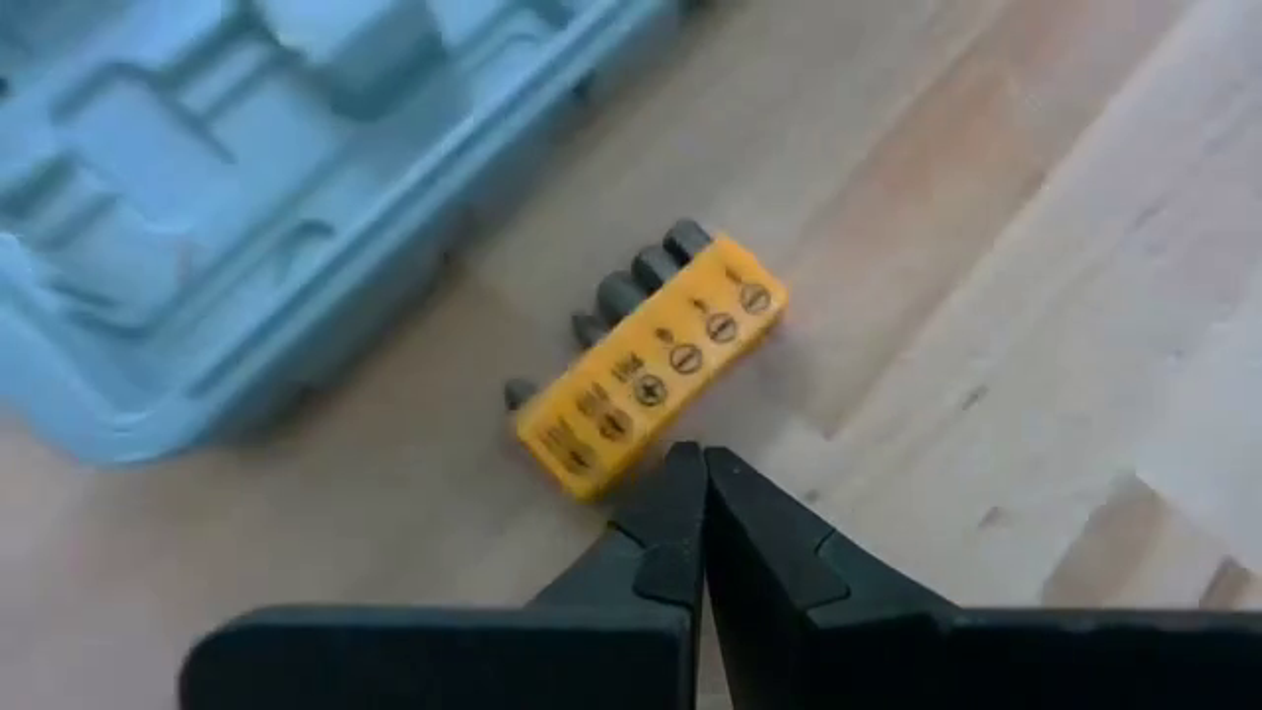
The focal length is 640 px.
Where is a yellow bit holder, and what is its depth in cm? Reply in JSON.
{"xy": [628, 458], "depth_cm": 10.3}
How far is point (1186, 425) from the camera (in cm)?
12.0
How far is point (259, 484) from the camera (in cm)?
10.6
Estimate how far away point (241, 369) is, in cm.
8.9
